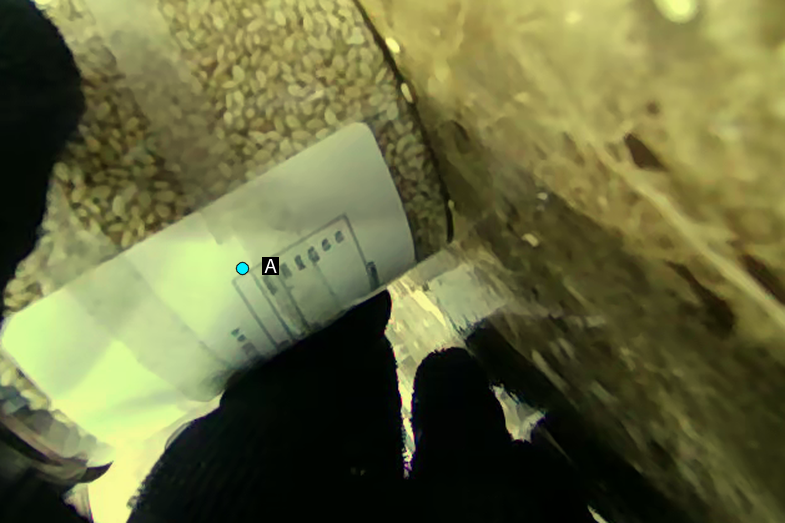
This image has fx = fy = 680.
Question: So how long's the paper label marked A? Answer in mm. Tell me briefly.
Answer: Estimated 61 millimeters.

